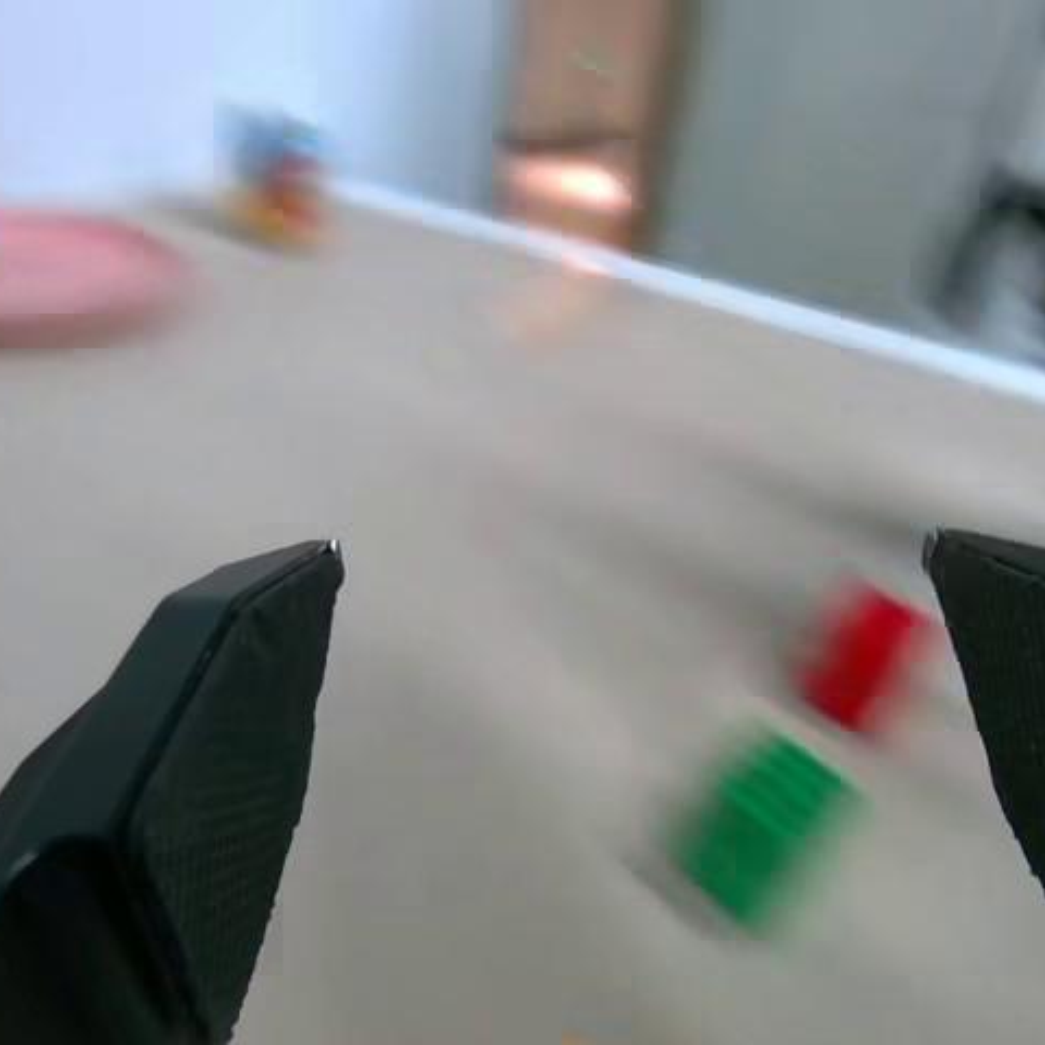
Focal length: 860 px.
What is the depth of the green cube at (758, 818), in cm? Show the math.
True size ≈ 4.5 cm
Endpoints: (706, 893), (805, 753)
Apparent size = √((805 − 706)² + (893 − 753)²) = 171 px
Depth = focal length × true size / apparent size = 860 × 4.5 / 171 = 22.6 cm
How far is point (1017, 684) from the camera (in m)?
0.08
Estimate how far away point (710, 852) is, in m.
0.22
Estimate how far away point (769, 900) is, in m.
0.22
